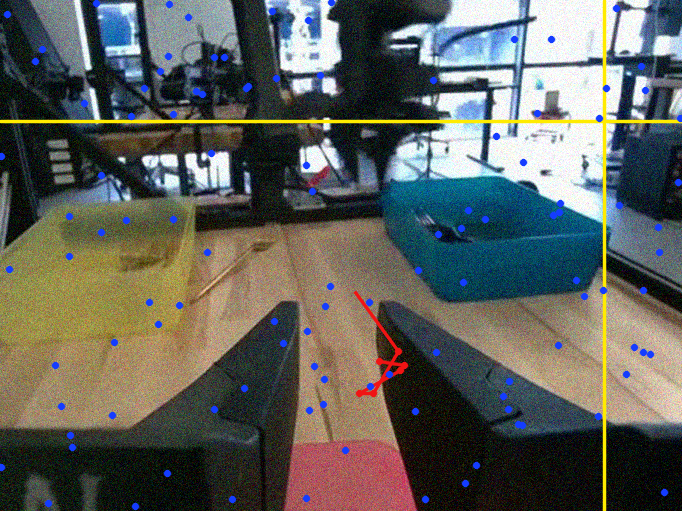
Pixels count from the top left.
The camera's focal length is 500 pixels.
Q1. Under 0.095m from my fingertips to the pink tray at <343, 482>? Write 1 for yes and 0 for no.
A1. 0

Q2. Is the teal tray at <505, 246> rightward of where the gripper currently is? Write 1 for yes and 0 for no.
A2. 1

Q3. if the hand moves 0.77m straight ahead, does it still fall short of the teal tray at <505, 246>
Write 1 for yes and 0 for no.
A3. 0

